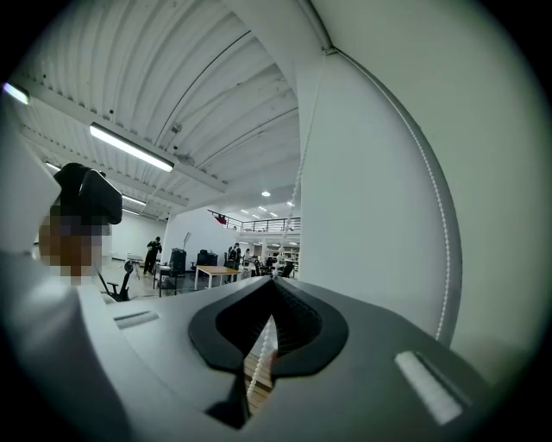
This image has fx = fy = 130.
Which sits in front relative to the camera, pixel (241,154) or pixel (271,240)? -> Pretty sure it's pixel (241,154).
Which sits in front relative to the camera, pixel (184,243) or pixel (236,171)? -> Pretty sure it's pixel (236,171).
Which sits in front relative to the camera, pixel (274,129) or pixel (260,109)? -> Pretty sure it's pixel (260,109).
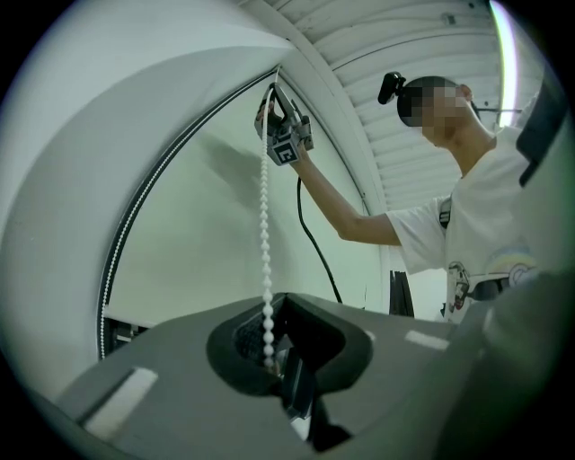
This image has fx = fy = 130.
Which sits in front relative to the camera, pixel (180,283) or pixel (403,158)? -> Pretty sure it's pixel (180,283).
Which sits in front relative to the camera, pixel (355,170) or pixel (365,313)? -> Pretty sure it's pixel (365,313).
Which sits in front relative to the camera, pixel (174,254) or pixel (269,137)? -> Pretty sure it's pixel (174,254).
